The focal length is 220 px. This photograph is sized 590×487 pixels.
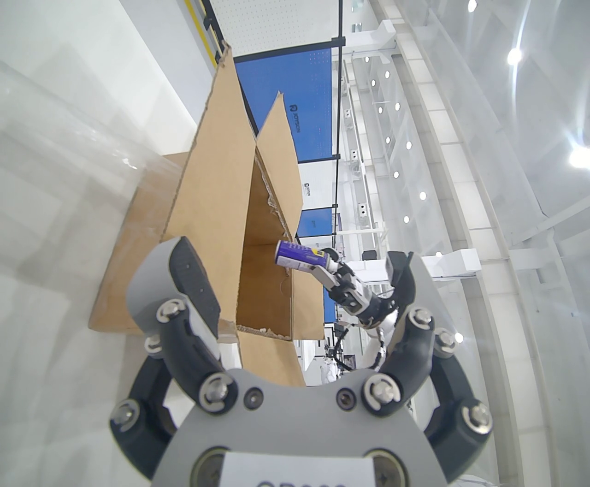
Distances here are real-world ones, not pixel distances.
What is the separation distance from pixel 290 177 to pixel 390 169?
8.36m

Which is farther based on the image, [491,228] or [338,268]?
[491,228]

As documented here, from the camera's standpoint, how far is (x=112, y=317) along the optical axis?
21.7 cm

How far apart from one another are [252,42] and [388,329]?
8.320ft

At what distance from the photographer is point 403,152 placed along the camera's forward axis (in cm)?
749.4

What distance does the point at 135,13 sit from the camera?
1009mm

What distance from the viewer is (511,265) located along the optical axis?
16.582ft

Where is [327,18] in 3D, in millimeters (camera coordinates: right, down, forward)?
(211, -1861, 1711)

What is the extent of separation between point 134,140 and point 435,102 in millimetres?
8666

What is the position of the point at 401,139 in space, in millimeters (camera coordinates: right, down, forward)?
(3523, -3641, 7600)

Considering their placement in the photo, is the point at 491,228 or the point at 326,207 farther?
the point at 491,228

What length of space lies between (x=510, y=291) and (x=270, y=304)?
21.894 ft

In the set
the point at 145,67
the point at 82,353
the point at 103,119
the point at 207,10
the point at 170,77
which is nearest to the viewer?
the point at 82,353

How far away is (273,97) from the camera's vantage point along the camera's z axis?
2387 millimetres

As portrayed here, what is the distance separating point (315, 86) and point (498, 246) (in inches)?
231.69

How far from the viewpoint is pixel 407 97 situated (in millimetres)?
7420

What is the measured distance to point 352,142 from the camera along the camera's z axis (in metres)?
7.63

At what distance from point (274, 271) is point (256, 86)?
2479 mm

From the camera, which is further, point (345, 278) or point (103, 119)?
point (345, 278)

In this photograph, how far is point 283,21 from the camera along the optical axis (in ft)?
5.70

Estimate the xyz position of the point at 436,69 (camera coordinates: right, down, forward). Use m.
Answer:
(4.208, -5.402, 6.450)

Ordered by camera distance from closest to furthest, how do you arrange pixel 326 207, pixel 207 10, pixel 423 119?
pixel 207 10
pixel 326 207
pixel 423 119

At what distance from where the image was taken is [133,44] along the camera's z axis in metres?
0.28
